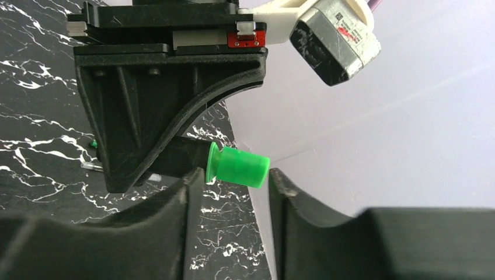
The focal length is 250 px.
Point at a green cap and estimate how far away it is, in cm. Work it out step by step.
Position in the image: (239, 167)
Opposite edges: (208, 162), (267, 172)
Size in pixels = √((267 − 208)² + (172 − 162)²) = 60 px
True size ≈ 3.7 cm
Depth = focal length × true size / size in pixels = 250 × 3.7 / 60 = 15.4 cm
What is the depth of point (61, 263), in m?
0.04
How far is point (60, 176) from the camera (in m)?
0.33
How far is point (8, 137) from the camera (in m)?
0.30
